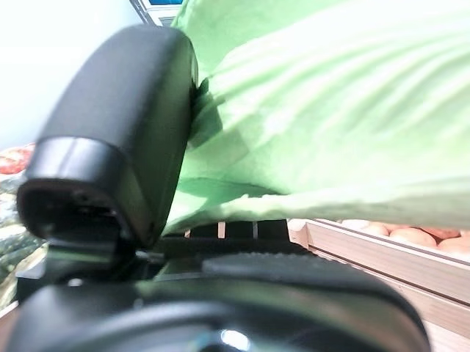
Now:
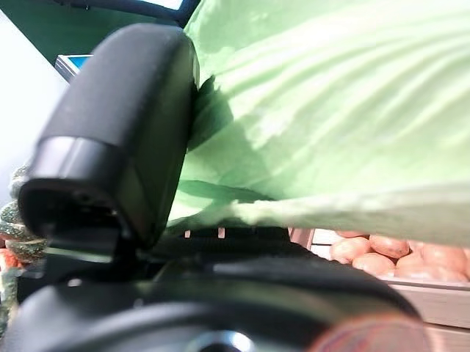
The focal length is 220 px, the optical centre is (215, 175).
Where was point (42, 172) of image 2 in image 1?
on the gripper
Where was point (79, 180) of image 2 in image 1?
on the gripper
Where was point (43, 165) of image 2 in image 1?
on the gripper
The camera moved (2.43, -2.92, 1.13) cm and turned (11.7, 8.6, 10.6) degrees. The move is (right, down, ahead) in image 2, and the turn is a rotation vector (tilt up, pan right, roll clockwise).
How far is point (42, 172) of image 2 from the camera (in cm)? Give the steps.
In image 1: it moves with the camera, so can't triangulate
Depth by eye ≈ 4.3 cm
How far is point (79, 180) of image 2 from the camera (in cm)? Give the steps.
In image 1: it moves with the camera, so can't triangulate
Depth by eye ≈ 4.3 cm
